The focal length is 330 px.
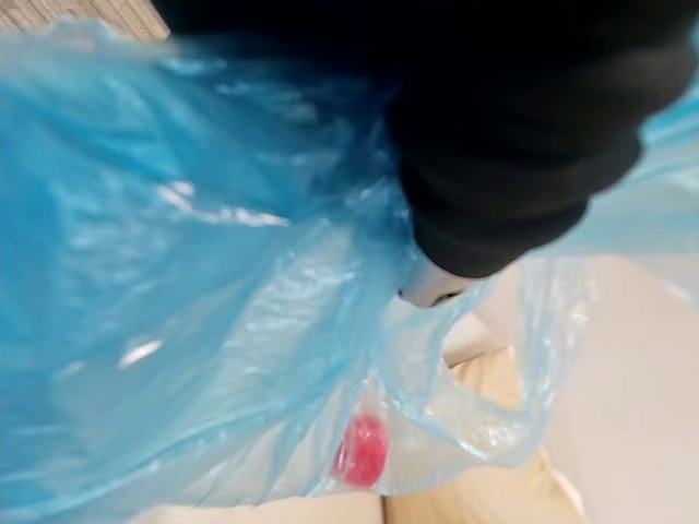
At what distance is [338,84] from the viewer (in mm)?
65

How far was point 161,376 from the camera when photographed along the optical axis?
0.359ft

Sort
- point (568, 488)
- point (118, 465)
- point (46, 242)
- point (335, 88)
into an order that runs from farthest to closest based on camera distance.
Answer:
point (568, 488), point (118, 465), point (46, 242), point (335, 88)

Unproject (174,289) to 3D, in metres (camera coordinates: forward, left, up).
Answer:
(0.099, 0.056, -0.005)

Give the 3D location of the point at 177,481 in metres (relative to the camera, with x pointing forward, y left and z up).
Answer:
(0.144, 0.079, -0.091)

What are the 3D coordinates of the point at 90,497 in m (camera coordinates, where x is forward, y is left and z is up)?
(0.120, 0.099, -0.082)

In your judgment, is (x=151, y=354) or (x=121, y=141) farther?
(x=151, y=354)

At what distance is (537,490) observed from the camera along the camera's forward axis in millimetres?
541

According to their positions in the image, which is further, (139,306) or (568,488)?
(568,488)

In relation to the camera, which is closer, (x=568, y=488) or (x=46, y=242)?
(x=46, y=242)

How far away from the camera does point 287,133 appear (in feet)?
0.251

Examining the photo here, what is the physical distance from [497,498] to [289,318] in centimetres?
59.2

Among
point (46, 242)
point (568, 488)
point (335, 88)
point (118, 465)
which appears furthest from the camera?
point (568, 488)

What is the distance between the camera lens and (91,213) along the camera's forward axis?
0.088m

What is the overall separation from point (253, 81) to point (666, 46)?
6.6 cm

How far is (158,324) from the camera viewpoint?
102 millimetres

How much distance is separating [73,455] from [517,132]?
6.15 inches

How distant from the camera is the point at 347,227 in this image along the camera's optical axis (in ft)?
0.295

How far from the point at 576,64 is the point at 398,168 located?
0.038 m

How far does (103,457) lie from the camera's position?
0.116m

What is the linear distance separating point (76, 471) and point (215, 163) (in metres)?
0.117

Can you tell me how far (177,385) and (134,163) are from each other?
7.3cm

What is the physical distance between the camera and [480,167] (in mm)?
50
